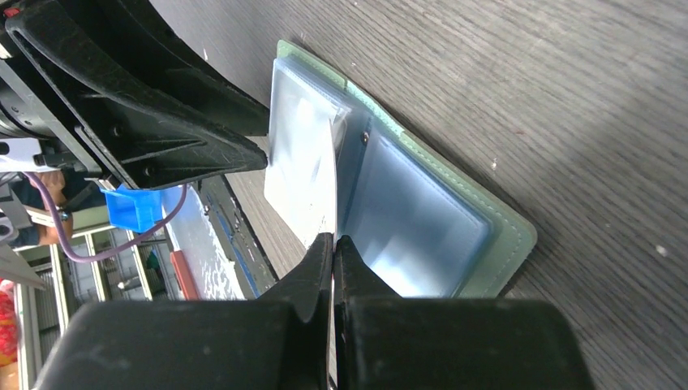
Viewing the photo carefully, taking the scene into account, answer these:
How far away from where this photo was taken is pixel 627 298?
8.7 cm

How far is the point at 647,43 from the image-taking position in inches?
2.86

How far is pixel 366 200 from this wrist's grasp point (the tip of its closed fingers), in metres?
0.023

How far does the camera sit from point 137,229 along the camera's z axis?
33.01 inches

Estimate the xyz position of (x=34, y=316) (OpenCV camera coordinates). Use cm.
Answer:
(-290.8, 111.4, 330.6)

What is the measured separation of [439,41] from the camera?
114mm

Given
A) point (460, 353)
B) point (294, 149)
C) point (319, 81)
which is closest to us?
point (460, 353)

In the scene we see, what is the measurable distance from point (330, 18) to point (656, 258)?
146 millimetres

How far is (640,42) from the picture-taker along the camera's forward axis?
0.241 feet

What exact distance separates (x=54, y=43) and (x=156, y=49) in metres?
0.054

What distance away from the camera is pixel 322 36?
0.166m

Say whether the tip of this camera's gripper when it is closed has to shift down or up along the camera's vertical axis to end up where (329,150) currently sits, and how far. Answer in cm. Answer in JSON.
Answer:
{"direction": "up", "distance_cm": 3.9}

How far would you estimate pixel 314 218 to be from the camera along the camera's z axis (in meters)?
0.182

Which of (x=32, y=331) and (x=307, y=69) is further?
(x=32, y=331)

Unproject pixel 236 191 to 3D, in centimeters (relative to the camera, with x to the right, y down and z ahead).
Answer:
(-10.2, -0.8, 34.6)

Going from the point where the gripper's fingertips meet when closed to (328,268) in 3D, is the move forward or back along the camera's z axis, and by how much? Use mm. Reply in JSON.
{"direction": "back", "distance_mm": 45}

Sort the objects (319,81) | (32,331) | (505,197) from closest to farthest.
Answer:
(505,197) < (319,81) < (32,331)

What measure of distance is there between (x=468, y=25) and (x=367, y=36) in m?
0.048

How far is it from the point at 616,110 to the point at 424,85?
0.192ft

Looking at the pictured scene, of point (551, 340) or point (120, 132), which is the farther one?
point (120, 132)

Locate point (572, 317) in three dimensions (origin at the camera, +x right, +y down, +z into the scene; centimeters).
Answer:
(6.6, 3.4, 9.9)

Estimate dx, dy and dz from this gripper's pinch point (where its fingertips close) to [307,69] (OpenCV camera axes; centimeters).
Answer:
(-1.3, -8.2, 2.3)

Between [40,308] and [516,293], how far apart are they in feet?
15.053

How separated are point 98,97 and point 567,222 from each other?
0.208 metres

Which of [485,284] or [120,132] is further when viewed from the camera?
[120,132]

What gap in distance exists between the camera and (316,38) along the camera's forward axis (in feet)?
0.560

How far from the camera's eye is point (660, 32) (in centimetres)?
7.1
